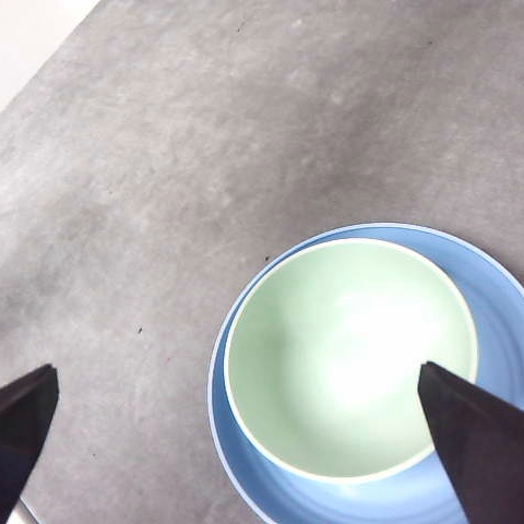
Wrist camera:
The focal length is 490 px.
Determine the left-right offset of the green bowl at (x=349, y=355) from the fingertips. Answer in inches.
It comes to 2.8 inches right.

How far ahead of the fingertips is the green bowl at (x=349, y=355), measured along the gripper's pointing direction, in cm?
17.2 centimeters more.

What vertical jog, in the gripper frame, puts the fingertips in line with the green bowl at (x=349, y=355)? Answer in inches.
It's 4.0 inches down in the gripper's frame.

